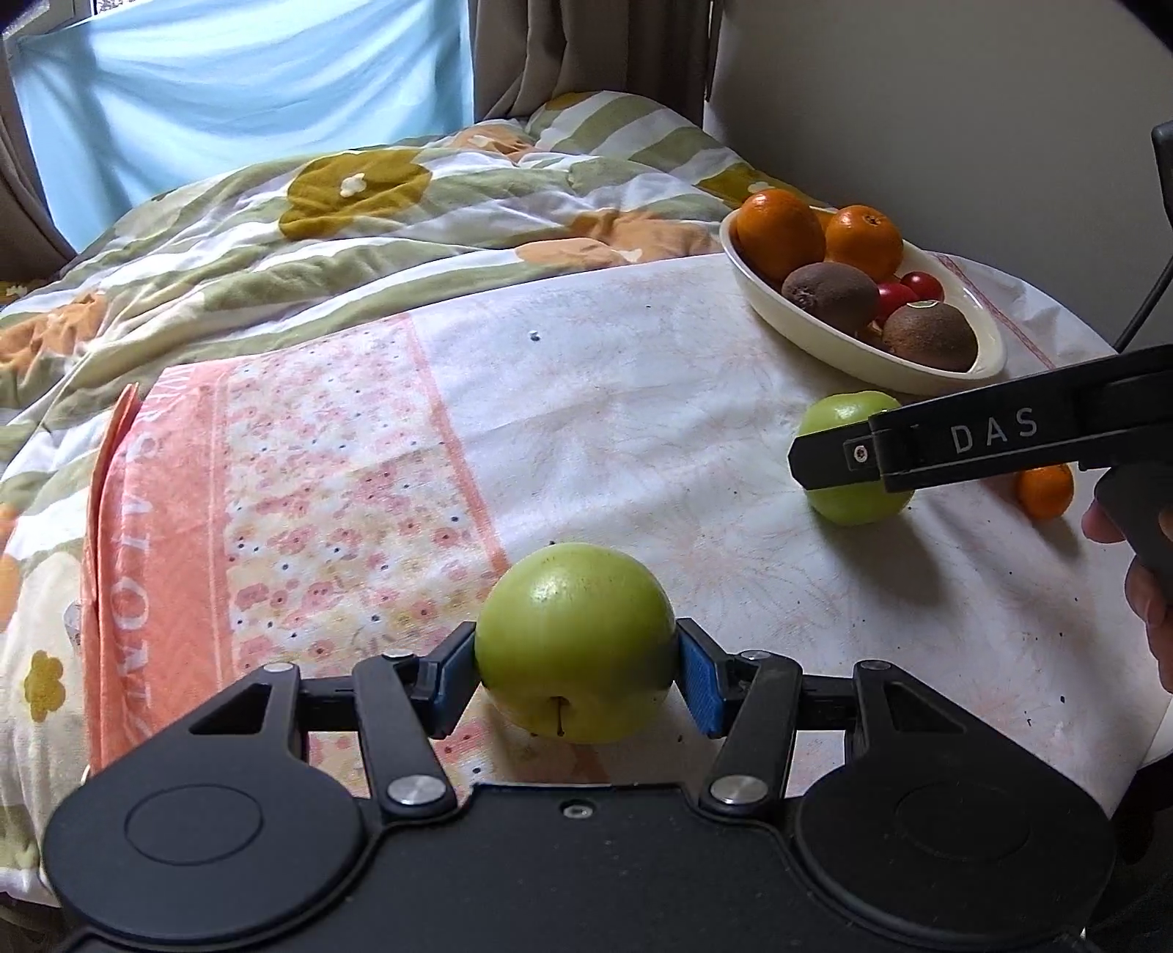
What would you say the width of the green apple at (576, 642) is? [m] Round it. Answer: Best guess: 0.05 m.
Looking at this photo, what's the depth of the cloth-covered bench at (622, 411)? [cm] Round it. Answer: 24 cm from the camera.
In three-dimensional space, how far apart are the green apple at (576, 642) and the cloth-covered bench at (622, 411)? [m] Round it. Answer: Roughly 0.15 m.
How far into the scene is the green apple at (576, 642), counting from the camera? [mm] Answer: 119 mm or so.
